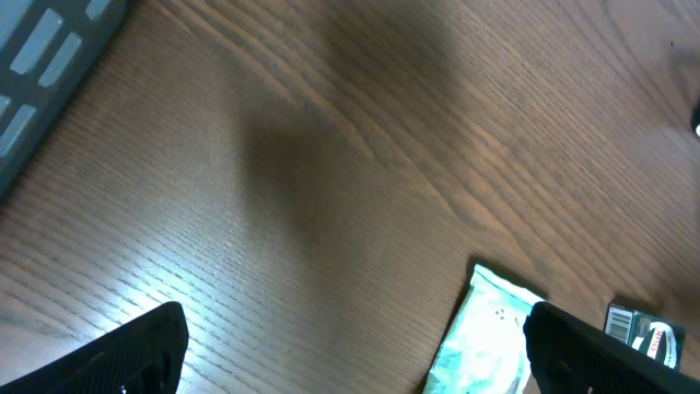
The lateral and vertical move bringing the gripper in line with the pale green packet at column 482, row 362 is 89 mm right and 134 mm down.
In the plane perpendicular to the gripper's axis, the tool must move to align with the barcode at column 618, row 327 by 228 mm right and 160 mm down.
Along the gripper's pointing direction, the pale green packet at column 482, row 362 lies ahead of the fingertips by 96 mm.
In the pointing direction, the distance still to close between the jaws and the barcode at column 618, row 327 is 151 mm.
